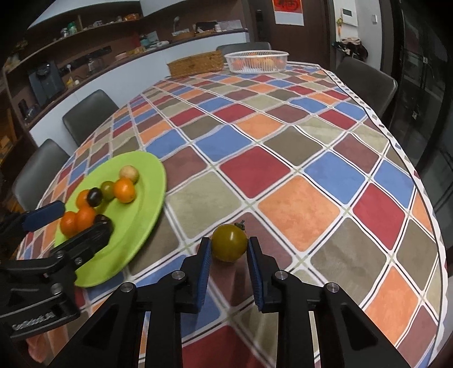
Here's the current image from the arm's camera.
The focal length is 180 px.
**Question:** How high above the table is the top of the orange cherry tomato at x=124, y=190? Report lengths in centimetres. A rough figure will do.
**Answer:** 3

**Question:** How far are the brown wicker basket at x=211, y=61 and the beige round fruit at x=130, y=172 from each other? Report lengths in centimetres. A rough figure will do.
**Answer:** 70

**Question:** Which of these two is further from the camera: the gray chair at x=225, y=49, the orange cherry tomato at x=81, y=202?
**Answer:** gray chair

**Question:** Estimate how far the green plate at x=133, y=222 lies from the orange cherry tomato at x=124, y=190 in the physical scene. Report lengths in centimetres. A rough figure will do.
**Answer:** 4

